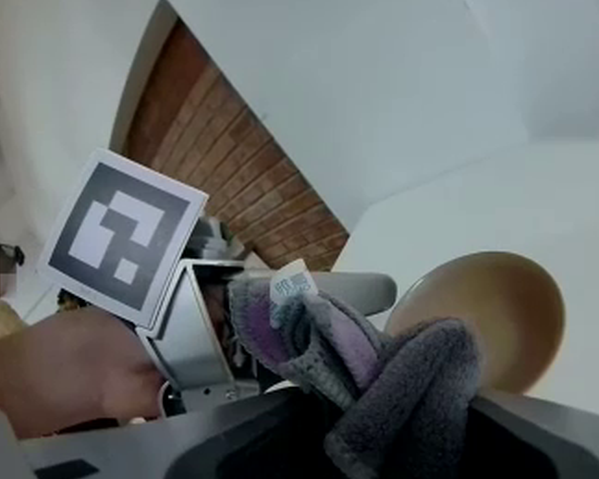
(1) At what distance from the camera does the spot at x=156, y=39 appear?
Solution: Roughly 68.7 centimetres from the viewpoint.
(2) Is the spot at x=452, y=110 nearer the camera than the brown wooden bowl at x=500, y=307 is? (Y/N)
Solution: N
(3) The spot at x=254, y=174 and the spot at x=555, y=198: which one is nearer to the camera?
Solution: The spot at x=555, y=198, it seems.
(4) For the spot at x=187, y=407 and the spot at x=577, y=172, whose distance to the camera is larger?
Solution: Looks like the spot at x=577, y=172.
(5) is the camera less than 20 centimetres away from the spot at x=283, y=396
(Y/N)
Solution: Y
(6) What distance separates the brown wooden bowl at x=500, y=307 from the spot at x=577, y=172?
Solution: I'd say 19.6 centimetres.
